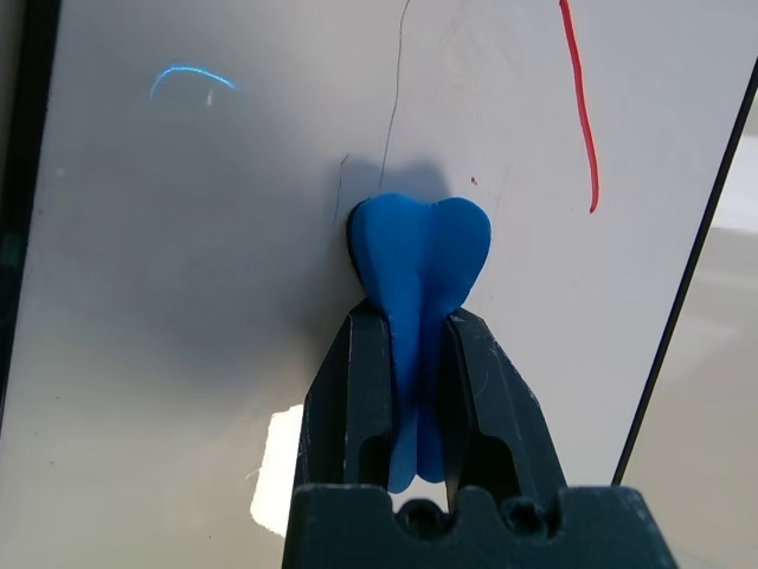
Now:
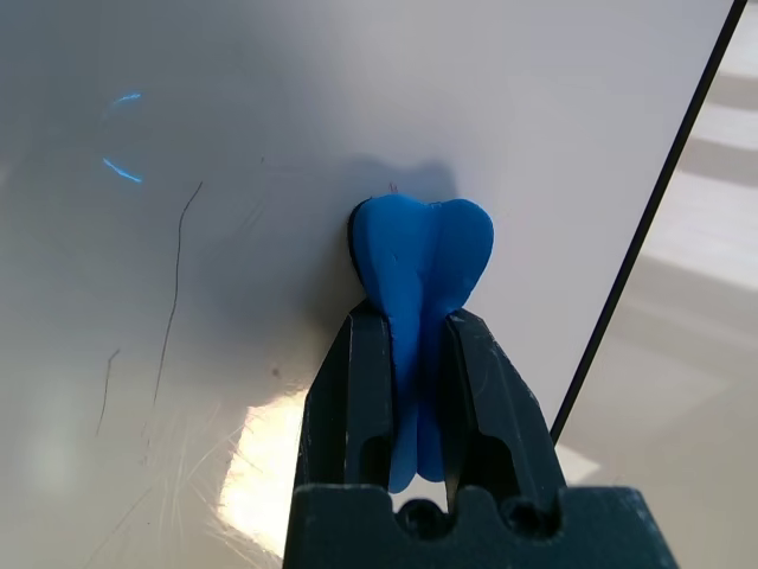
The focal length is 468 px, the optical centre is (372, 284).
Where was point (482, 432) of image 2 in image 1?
on the gripper
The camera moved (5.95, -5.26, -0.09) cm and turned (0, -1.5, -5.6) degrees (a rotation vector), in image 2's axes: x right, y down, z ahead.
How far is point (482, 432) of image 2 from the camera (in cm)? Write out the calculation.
Same point in image 1: it moves with the camera, so can't triangulate
Estimated depth ≈ 8.0 cm
